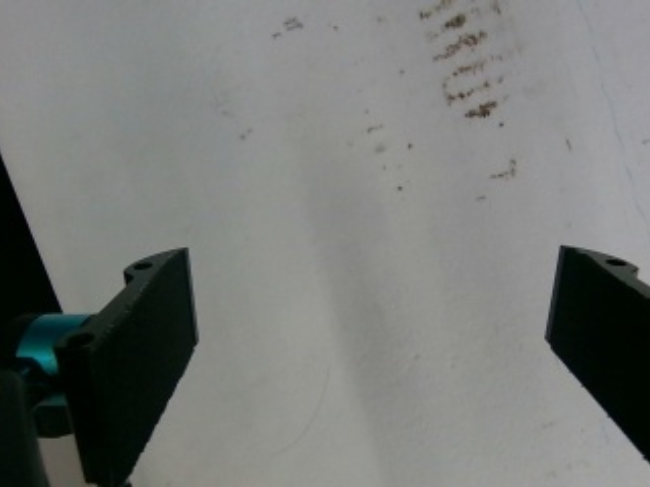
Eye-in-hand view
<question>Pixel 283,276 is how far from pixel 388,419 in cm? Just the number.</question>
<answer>9.4</answer>
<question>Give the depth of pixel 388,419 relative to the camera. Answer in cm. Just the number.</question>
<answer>23.4</answer>
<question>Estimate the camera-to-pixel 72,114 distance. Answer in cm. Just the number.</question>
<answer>22.3</answer>
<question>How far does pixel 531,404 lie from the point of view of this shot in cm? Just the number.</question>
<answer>23.4</answer>
